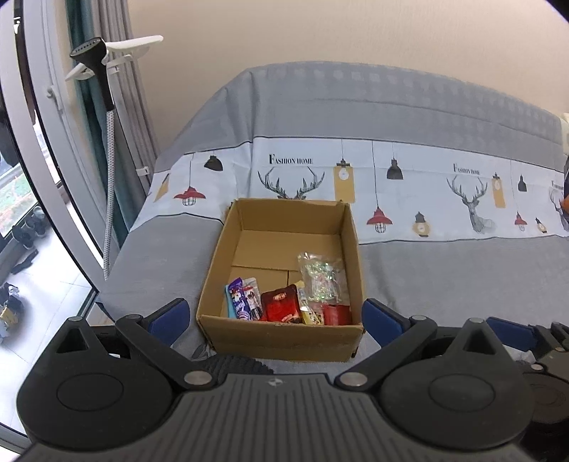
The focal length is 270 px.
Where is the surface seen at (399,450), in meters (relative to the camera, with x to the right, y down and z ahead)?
(0.024, 0.041, 0.035)

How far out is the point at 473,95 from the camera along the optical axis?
64.9 cm

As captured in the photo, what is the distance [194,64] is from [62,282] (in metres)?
1.501

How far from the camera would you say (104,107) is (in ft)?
2.144

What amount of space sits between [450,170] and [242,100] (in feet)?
2.332

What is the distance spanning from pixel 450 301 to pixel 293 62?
83.8 centimetres

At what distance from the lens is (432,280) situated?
0.589 meters

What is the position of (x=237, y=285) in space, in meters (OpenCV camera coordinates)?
(-0.088, 0.096, 0.555)

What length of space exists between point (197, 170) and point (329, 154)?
37.8 centimetres

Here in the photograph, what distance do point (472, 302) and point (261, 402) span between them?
68.6cm

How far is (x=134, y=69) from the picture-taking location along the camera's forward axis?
0.814 meters

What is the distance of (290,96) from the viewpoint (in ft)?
2.393

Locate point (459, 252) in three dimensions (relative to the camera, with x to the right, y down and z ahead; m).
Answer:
(0.527, 0.036, 0.646)

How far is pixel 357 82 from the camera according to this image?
704 millimetres

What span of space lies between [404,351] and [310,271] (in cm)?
51.5

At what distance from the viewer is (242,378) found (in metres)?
0.061

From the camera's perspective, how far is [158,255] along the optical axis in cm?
48.1

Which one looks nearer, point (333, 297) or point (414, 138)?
point (333, 297)

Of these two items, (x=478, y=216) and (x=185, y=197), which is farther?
(x=478, y=216)

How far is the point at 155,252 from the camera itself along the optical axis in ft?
1.587

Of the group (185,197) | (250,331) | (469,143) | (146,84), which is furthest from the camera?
(146,84)

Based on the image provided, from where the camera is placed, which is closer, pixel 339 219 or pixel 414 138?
pixel 339 219

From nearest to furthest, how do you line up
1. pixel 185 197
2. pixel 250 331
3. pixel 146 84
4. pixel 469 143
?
pixel 250 331, pixel 185 197, pixel 469 143, pixel 146 84
